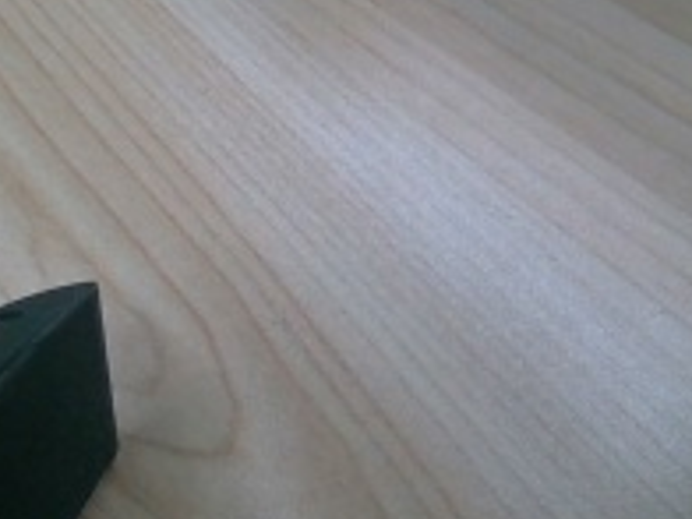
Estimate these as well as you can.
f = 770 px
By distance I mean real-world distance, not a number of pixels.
Euclidean the spot at <383, 425>–the spot at <488, 210> - 4cm.
lens-to-spot at <640, 22> distance - 13cm.
the spot at <206, 54> / the spot at <587, 418> distance - 8cm.
the spot at <661, 167> camera distance - 12cm.
camera range to the spot at <587, 418> - 10cm.
